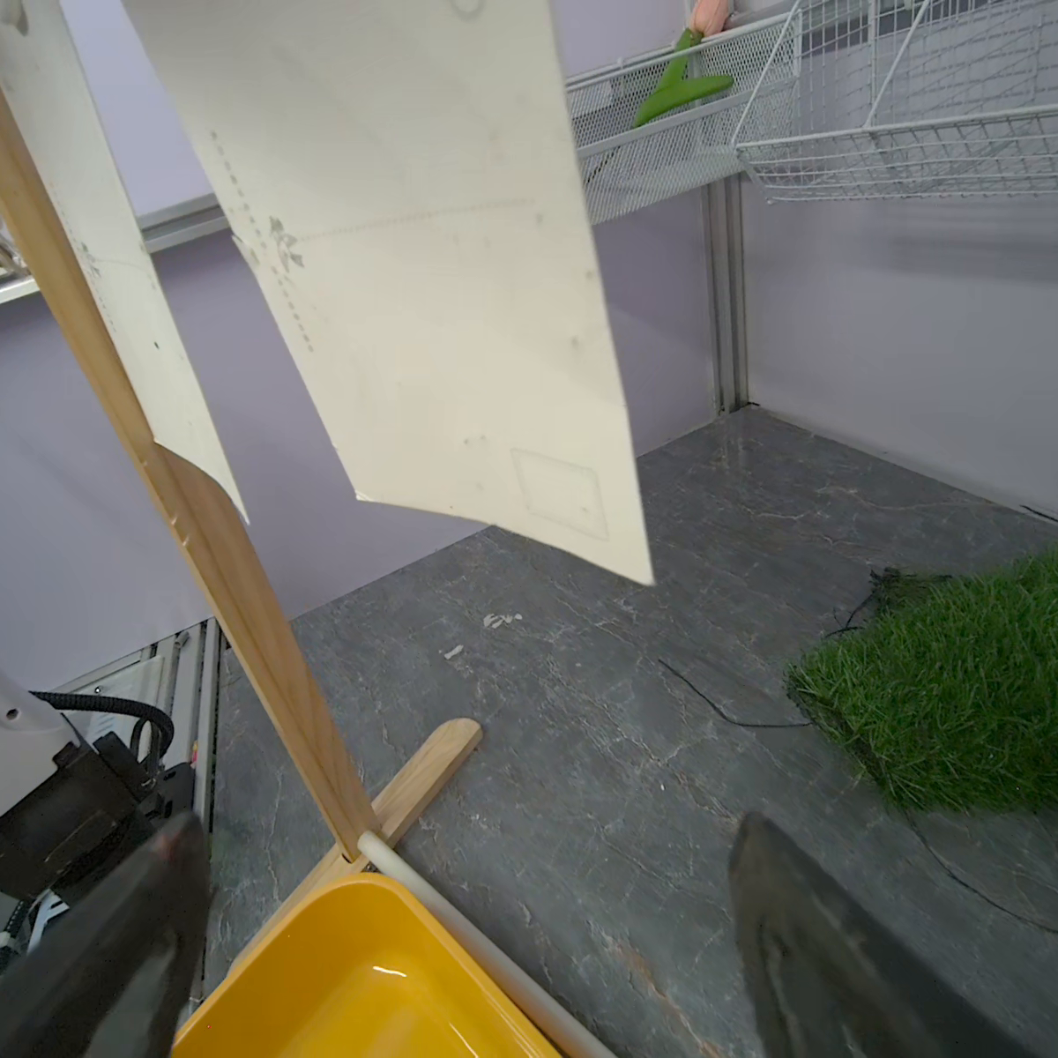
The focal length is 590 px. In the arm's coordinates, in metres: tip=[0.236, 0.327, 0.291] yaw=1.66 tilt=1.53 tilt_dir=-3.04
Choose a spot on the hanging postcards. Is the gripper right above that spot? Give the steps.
Hanging postcards: pixel (417, 274)
Spot straight below the gripper: below the picture
Error right in the picture ≈ 0.010 m
Error up in the picture ≈ 0.066 m
Picture right, in the arm's axes = (cos(yaw), sin(yaw)) = (cos(1.66), sin(1.66)) = (-0.089, 0.996)
Picture up, in the arm's axes = (-sin(yaw), cos(yaw)) = (-0.996, -0.089)
Move = error right × picture right + error up × picture up = 0.010 × (-0.089, 0.996) + 0.066 × (-0.996, -0.089) = (-0.067, 0.004) m
Goal = tip + move = (0.236, 0.327) + (-0.067, 0.004) = (0.169, 0.331) m
Distance to move = √((-0.067)² + 0.004²) = 0.067 m
Lined up (within 0.02 m)? 0.067 ≥ 0.02, so no
